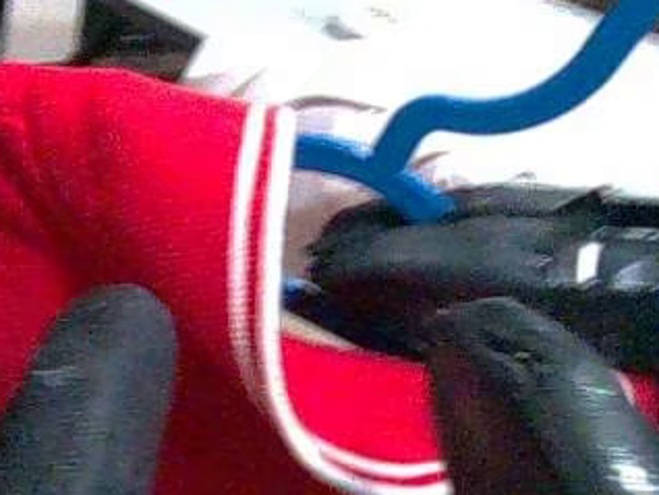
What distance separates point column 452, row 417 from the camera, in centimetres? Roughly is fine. 9 centimetres.
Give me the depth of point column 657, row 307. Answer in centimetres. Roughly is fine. 15 centimetres.
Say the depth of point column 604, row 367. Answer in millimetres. 79 millimetres.
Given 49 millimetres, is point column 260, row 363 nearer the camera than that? Nope.
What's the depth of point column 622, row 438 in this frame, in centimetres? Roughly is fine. 7 centimetres.
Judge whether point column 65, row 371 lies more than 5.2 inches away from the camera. Nope.
